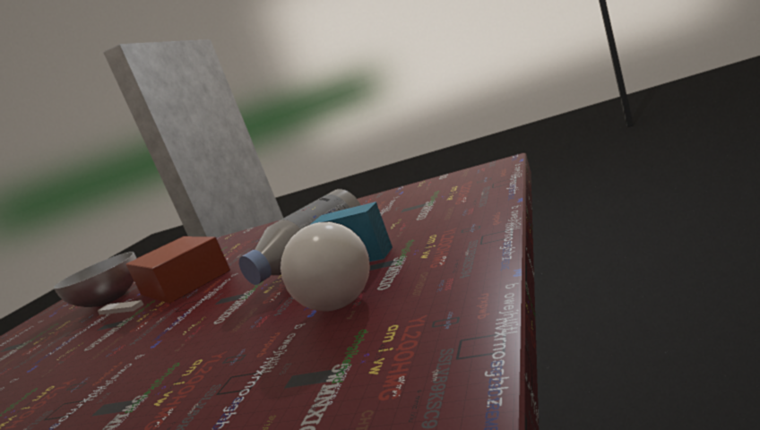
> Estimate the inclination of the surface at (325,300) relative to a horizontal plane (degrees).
about 63°
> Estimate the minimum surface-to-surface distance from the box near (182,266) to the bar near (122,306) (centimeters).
about 1.2 cm
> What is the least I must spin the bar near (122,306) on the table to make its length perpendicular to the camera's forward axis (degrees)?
about 28°
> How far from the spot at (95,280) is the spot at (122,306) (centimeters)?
about 6.0 cm
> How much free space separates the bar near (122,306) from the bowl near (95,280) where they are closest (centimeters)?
about 1.4 cm
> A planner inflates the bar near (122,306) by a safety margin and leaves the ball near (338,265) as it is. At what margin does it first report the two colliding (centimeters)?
about 28.2 cm
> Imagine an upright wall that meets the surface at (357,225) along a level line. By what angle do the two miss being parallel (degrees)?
about 0°
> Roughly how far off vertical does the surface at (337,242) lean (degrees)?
about 38°
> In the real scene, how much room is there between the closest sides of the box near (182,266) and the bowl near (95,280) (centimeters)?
about 2.0 cm
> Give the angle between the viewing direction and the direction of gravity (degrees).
about 76°
